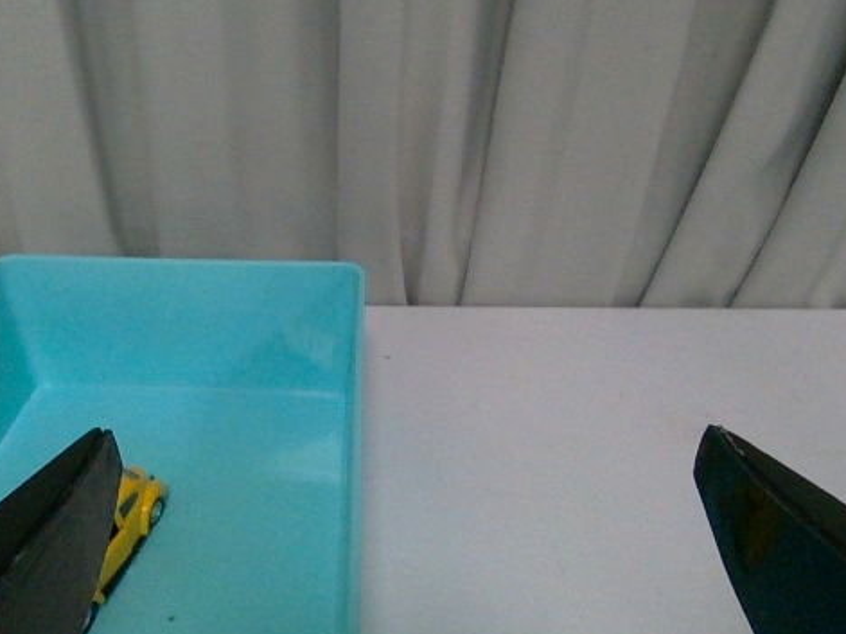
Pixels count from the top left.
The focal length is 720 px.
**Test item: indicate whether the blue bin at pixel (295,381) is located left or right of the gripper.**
left

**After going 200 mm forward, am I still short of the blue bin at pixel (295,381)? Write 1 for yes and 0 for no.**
1

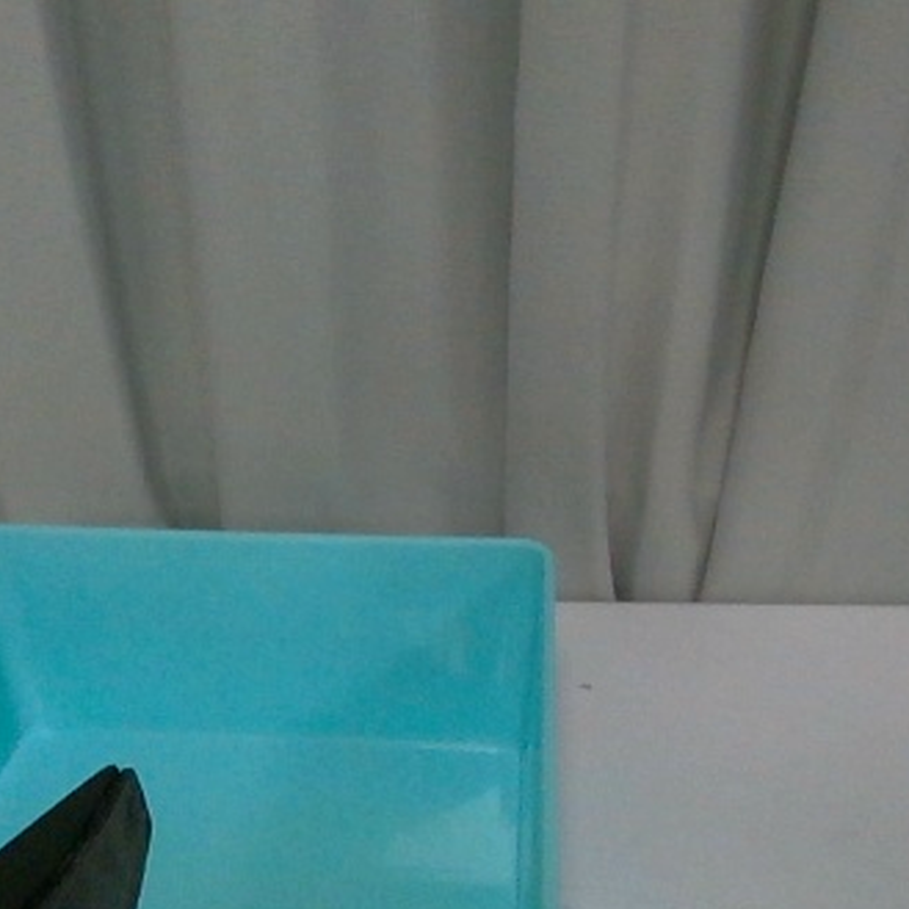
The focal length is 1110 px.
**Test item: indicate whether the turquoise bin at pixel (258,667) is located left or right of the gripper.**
left

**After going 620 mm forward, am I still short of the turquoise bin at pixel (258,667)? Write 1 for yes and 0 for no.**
0

